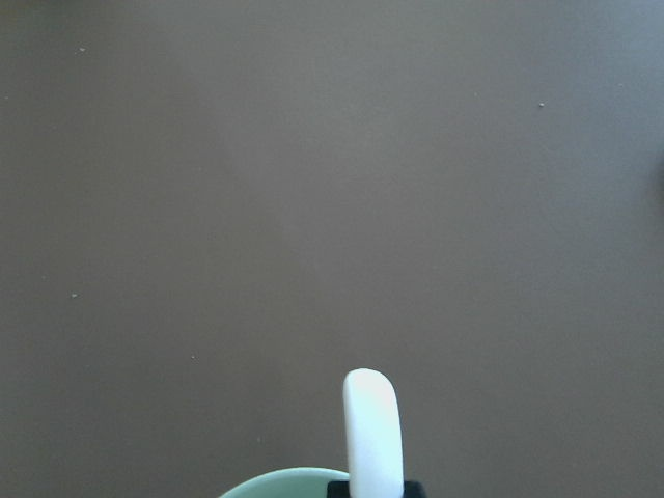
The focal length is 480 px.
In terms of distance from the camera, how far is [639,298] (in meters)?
0.260

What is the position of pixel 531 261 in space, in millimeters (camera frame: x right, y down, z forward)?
(114, 8, 276)

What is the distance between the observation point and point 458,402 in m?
0.254

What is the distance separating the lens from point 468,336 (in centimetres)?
26.6

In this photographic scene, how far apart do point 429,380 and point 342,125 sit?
6.99 inches

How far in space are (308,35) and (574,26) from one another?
190 millimetres

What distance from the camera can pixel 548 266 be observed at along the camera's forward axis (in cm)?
27.4

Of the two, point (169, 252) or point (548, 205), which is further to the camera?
point (169, 252)

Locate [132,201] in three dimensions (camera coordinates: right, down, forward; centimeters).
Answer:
(-14.0, -3.2, 33.3)

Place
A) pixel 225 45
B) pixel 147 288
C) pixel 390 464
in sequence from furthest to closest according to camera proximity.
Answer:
pixel 225 45
pixel 147 288
pixel 390 464

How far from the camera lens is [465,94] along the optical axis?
0.325m

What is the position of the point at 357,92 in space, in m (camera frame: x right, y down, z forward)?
(0.017, -0.109, 0.339)

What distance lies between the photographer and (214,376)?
279 millimetres

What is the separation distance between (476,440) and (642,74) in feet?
0.840

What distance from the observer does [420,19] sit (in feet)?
1.167

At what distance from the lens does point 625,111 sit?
0.303 metres

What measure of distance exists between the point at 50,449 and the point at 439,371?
22.8 cm

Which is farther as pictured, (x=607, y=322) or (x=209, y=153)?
(x=209, y=153)

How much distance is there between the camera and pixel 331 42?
14.18 inches

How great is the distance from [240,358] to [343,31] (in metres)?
0.250

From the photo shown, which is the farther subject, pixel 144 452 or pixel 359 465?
pixel 144 452

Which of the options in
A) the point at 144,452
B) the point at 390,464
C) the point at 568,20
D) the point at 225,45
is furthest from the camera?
the point at 225,45

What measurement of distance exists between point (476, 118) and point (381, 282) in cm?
12.9
